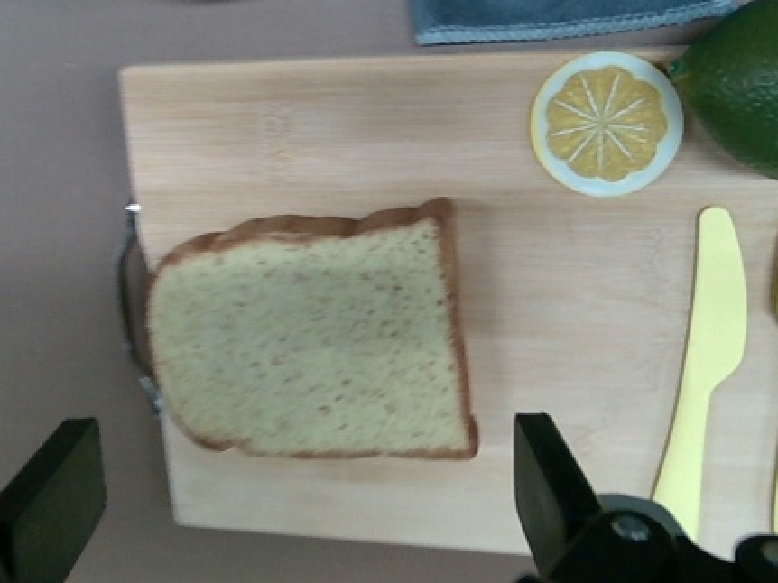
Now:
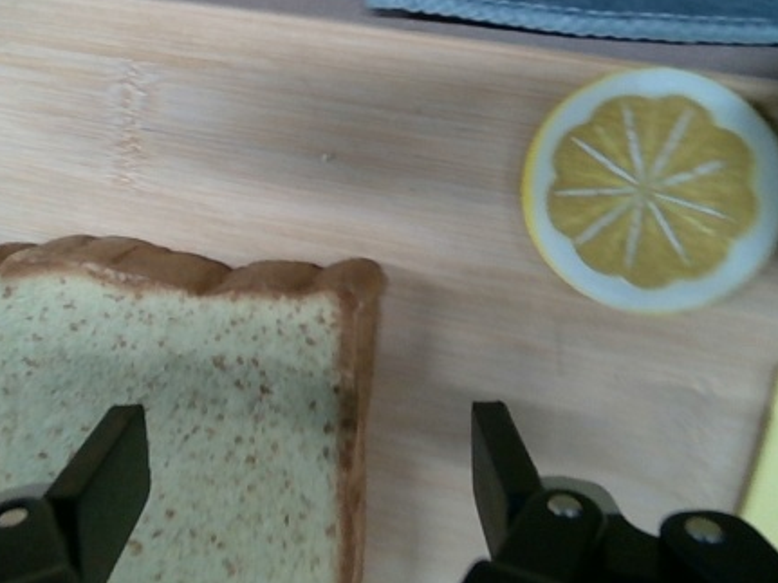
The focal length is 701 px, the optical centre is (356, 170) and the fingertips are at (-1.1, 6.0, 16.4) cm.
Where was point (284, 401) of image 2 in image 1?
[410, 292]
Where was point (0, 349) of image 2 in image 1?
[218, 300]
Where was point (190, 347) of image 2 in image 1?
[345, 271]
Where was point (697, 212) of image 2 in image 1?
[634, 130]
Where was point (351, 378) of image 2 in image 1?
[450, 267]
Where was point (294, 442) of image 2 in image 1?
[420, 316]
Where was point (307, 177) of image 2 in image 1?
[398, 154]
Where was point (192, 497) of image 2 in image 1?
[359, 368]
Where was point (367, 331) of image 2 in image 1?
[452, 239]
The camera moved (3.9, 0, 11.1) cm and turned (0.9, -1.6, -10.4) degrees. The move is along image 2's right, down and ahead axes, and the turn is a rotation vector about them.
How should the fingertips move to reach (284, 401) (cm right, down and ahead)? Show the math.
Same point in image 1: (410, 292)
Lens distortion: small
Corrected for the turn = (410, 292) rotated by (-0.9, 1.6, 10.4) degrees = (406, 313)
Disparity in x = 406 - 284 = 122 px
Pixels from centre = 406 - 356 = 50 px
Depth = (focal length * move right - pixels from centre * move ahead) / disparity = (701 * 3.9 - 50 * 11.1) / 122 = (2733.9 - 555) / 122 = 2178.9 / 122 = 17.9 cm
Right of the camera = (x - centre x) * depth / focal length = (284 - 356) * 17.9 / 701 = -1.8 cm
Down from the camera = (y - centre y) * depth / focal length = (401 - 170) * 17.9 / 701 = 5.9 cm
Offset = (right, down, depth) - fingertips = (-1.8, 5.9, 17.9) - (-1.1, 6.0, 16.4) = (-0.7, -0.1, 1.5) cm
Between the fingers? no
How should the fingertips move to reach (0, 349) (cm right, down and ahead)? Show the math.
Same point in image 1: (218, 300)
Lens distortion: small
Corrected for the turn = (218, 300) rotated by (-0.9, 1.6, 10.4) degrees = (216, 285)
Disparity in x = 216 - 0 = 216 px
Pixels from centre = 216 - 356 = -140 px
Depth = (focal length * move right - pixels from centre * move ahead) / disparity = (701 * 3.9 - (-140) * 11.1) / 216 = (2733.9 - (-1554)) / 216 = 4287.9 / 216 = 19.9 cm
Right of the camera = (x - centre x) * depth / focal length = (0 - 356) * 19.9 / 701 = -10.1 cm
Down from the camera = (y - centre y) * depth / focal length = (349 - 170) * 19.9 / 701 = 5.1 cm
Offset = (right, down, depth) - fingertips = (-10.1, 5.1, 19.9) - (-1.1, 6.0, 16.4) = (-9.0, -0.9, 3.5) cm
Between the fingers? no
